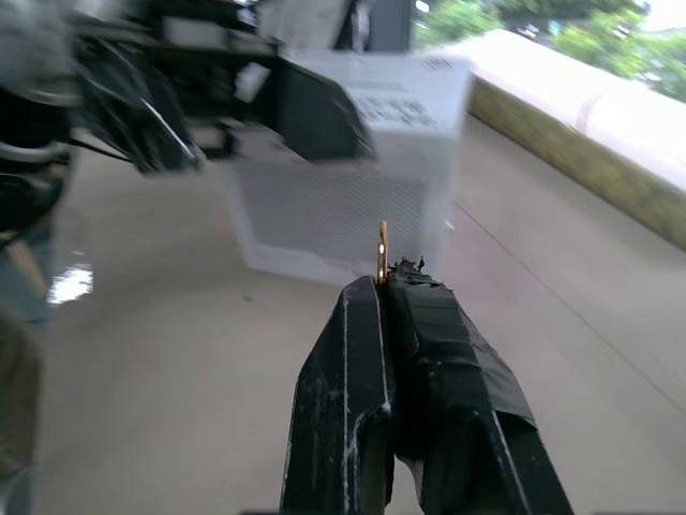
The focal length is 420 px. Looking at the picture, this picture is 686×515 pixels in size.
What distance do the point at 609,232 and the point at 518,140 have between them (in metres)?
0.164

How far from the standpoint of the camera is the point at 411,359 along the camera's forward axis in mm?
65

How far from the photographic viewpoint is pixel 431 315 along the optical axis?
0.070 meters

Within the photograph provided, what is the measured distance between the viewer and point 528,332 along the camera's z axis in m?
0.306

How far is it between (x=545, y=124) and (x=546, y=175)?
59mm

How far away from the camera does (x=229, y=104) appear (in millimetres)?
161

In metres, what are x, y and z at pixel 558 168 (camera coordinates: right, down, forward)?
(0.229, -0.093, 0.438)

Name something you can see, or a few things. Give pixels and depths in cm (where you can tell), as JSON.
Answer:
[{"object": "box", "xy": [354, 182], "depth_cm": 28.8}, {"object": "coin", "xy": [381, 252]}]

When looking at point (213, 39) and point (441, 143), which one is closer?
point (213, 39)

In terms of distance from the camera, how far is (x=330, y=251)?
1.100 feet

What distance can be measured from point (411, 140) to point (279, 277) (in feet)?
0.551

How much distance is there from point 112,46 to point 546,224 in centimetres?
36.3

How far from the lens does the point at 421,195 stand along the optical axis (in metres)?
0.277

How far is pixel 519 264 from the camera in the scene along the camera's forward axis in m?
0.352

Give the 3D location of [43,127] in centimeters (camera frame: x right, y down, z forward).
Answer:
(-18.5, -8.3, 26.4)

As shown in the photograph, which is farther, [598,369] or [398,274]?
[598,369]

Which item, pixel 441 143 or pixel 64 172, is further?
pixel 64 172

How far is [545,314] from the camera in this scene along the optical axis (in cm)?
31.5
